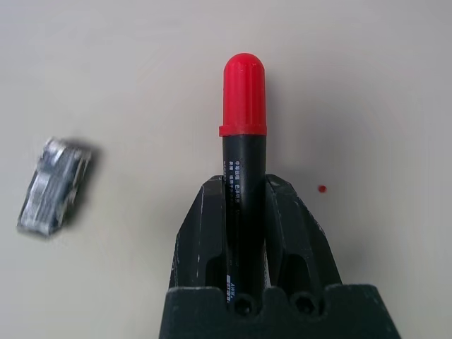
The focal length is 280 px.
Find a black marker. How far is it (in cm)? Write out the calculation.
Location: (243, 91)
Endpoints: (224, 177), (264, 177)
Apparent size = 264 - 224 = 40 px
Real size ≈ 1.6 cm
Distance = focal length * real size / apparent size = 280 * 1.6 / 40 = 11.2 cm
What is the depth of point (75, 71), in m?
0.14
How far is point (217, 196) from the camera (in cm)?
10.0
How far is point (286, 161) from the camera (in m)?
0.14
